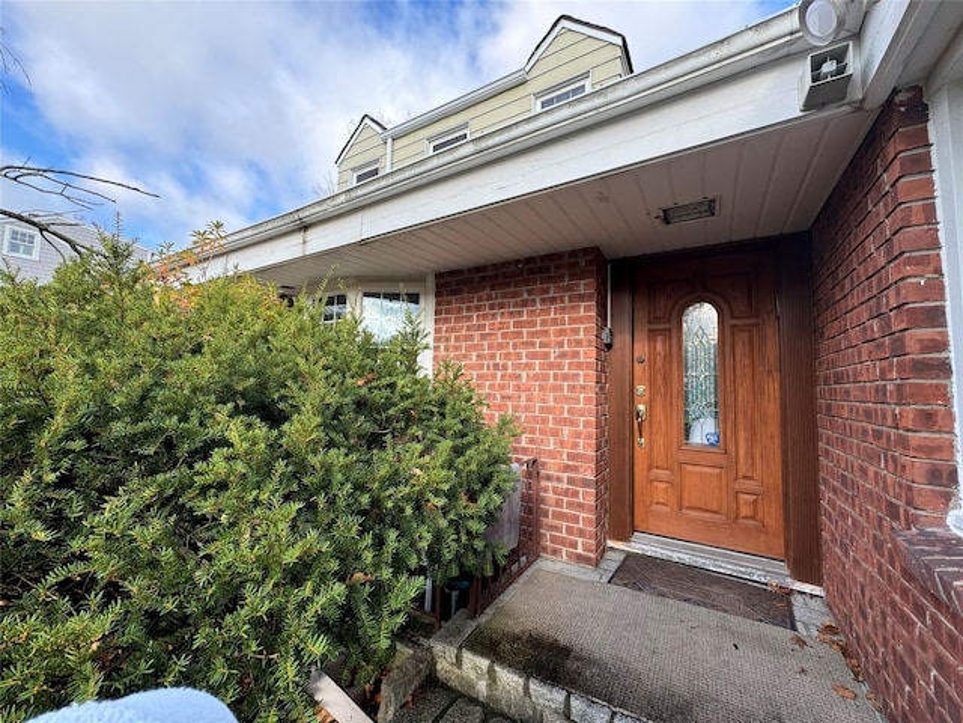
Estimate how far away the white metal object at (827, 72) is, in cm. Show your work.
Endpoints: (851, 42), (802, 111)
True span ≈ 29.4 cm
Span in pixels = √((851 - 802)² + (111 - 42)²) = 85 px
Focal length ≈ 400 px
Distance = focal length × true span / span in pixels = 400 × 29.4 / 85 = 138.4 cm
